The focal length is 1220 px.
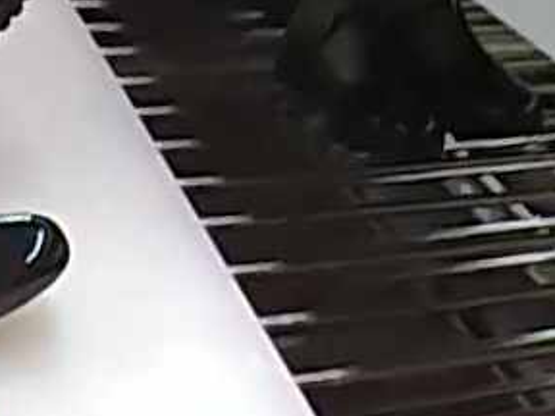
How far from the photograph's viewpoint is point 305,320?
82.2cm

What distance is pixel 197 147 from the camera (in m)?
0.974

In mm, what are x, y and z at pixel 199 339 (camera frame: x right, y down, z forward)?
(-45, 76, 702)

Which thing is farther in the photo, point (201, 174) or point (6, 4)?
point (201, 174)

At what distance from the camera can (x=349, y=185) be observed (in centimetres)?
95.7

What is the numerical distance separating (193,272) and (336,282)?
0.125 meters

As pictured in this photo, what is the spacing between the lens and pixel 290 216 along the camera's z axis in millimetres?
938

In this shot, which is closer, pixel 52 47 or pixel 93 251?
pixel 93 251

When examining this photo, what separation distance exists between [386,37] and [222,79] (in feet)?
0.657

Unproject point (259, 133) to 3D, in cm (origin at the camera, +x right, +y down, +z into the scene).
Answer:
(-1.7, -6.9, 114.5)

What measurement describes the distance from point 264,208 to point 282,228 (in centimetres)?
6.0

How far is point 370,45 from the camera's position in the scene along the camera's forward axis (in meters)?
1.063

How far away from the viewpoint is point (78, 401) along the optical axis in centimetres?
63.4

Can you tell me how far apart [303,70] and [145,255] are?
42.1 cm

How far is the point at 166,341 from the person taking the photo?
0.698m

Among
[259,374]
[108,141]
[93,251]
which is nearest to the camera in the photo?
[259,374]

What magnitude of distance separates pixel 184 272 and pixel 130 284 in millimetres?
44

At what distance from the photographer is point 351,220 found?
925mm

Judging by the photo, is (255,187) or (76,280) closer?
(76,280)

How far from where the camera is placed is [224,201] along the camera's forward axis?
0.956 m

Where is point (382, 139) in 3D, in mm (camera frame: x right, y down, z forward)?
(91, -60, 1079)

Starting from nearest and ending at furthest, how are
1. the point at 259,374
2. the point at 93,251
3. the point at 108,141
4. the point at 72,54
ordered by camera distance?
the point at 259,374 → the point at 93,251 → the point at 108,141 → the point at 72,54
